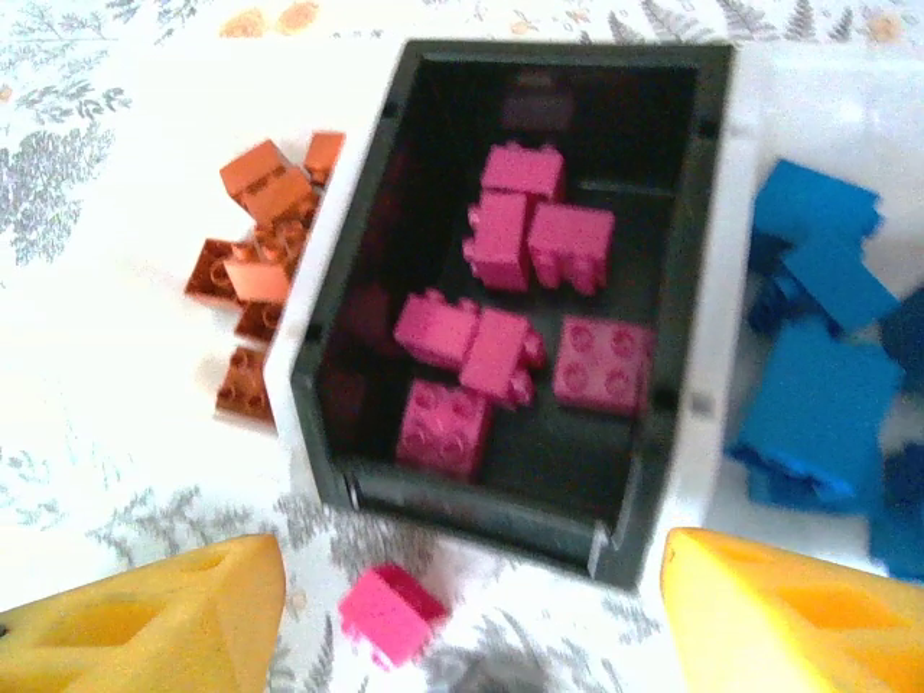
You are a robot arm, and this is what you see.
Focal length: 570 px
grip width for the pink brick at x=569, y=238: 3.3 centimeters
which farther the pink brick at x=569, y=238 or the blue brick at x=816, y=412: the pink brick
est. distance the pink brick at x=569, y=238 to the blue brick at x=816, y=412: 10.8 centimeters
